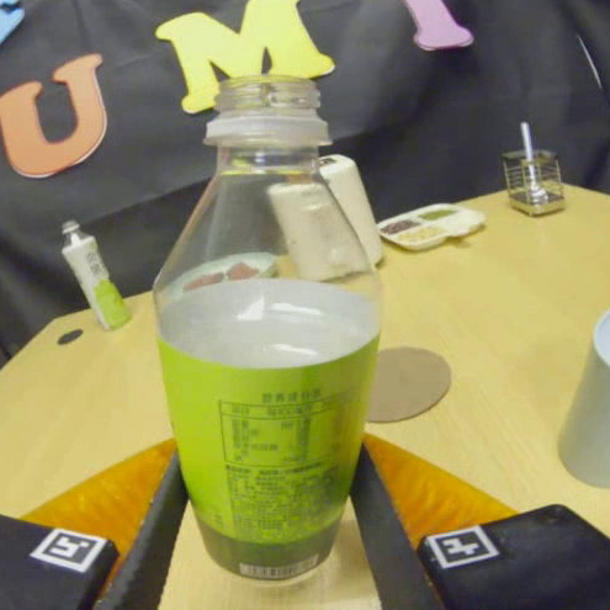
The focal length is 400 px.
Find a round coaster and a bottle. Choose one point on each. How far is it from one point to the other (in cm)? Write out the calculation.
Round coaster: at (412, 382), depth ≈ 29.5 cm
Bottle: at (264, 290), depth ≈ 9.3 cm
Gap in the image plane ≈ 14.5 cm
Depth gap = 29.5 − 9.3 = 20.2 cm
Total distance = √(gap in the image plane² + depth gap²) = √(14.5² + 20.2²) = 24.9 cm
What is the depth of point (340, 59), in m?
0.700
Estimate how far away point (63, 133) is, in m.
0.741
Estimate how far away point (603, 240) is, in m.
0.406
